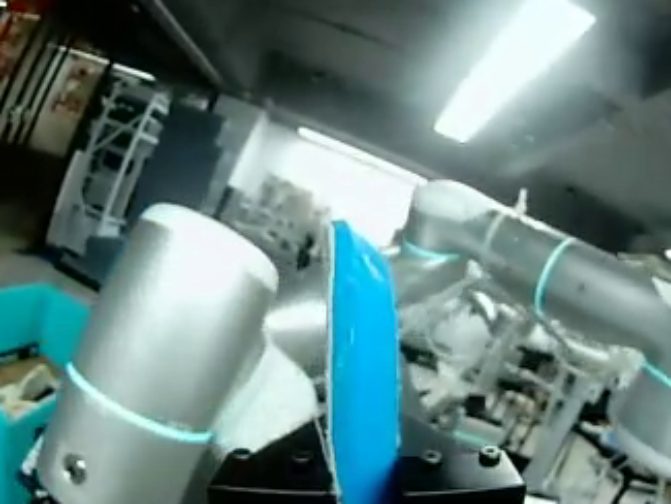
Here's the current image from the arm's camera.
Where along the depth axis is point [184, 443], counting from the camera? roughly 21.3 centimetres
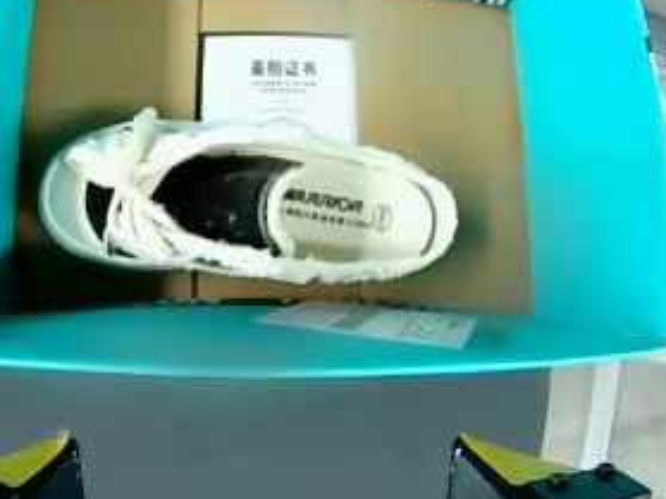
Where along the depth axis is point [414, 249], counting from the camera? roughly 30.8 centimetres
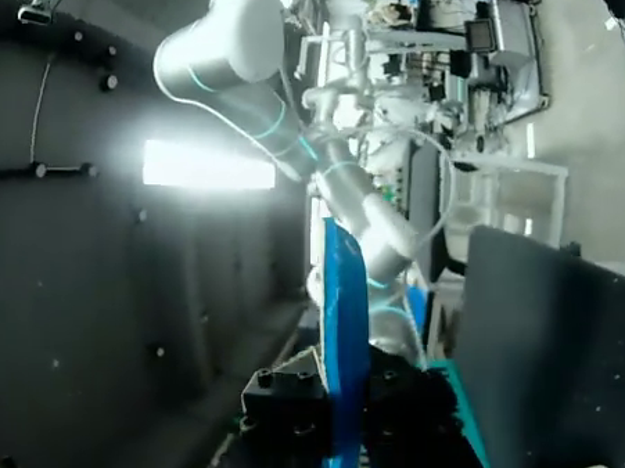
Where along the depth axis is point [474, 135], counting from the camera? roughly 247.2 centimetres
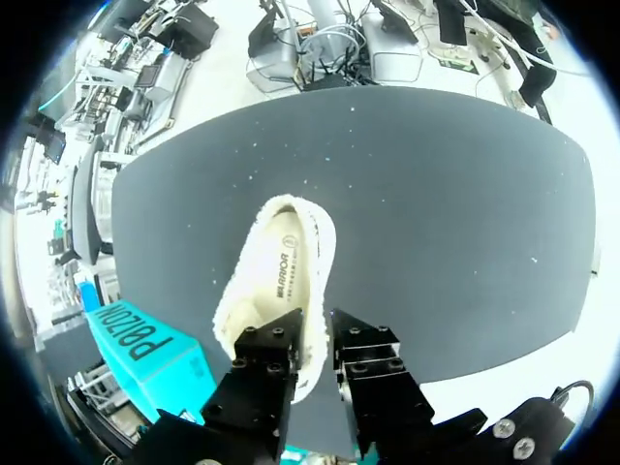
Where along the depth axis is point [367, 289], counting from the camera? roughly 21.2 centimetres
